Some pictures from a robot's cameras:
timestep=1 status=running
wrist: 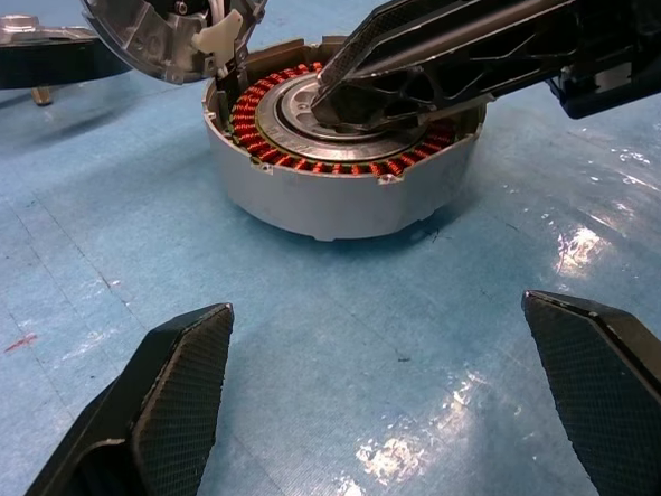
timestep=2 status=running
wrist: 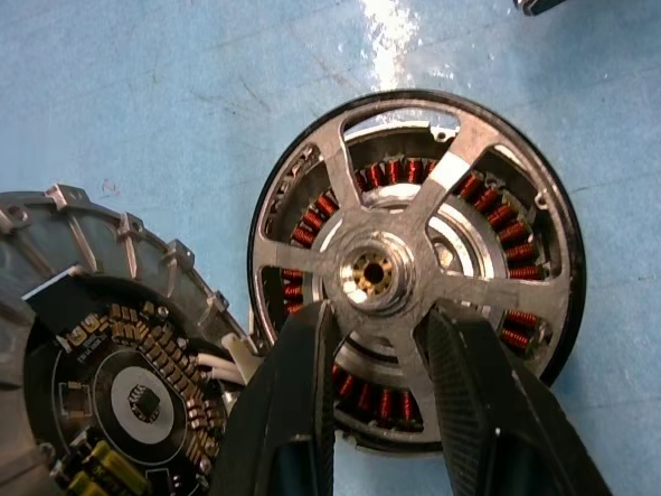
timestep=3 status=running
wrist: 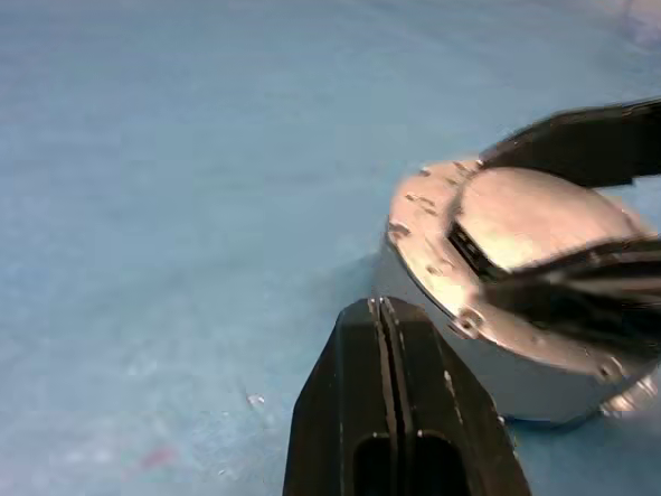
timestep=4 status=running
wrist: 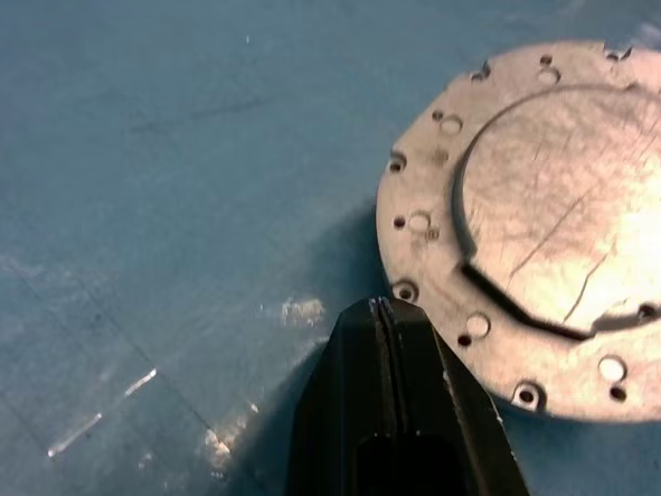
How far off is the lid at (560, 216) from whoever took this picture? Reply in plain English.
Approximately 0.096 meters.
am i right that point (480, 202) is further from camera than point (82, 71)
no
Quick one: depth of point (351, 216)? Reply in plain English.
I'd estimate 0.141 meters.
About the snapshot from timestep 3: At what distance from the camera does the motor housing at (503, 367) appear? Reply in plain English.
About 0.104 meters from the camera.
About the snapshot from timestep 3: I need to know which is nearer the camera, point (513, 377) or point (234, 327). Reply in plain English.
Point (513, 377) is closer to the camera.
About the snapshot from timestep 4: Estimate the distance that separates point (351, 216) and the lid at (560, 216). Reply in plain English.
Roughly 0.063 meters.
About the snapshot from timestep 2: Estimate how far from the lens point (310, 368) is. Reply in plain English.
Maybe 0.073 meters.
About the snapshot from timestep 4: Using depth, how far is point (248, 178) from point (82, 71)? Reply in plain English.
Roughly 0.069 meters in a straight line.
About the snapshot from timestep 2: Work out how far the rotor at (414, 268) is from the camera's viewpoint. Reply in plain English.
I'd say 0.099 meters.
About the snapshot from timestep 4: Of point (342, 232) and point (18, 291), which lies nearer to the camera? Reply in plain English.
Going with point (18, 291).
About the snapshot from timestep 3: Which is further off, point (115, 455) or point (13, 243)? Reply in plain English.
Point (13, 243) is further away.
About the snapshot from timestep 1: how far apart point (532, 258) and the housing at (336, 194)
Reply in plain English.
It comes to 0.070 meters.
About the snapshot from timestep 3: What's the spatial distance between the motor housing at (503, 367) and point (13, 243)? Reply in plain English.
Close to 0.152 meters.
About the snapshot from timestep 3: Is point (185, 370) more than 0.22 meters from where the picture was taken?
no
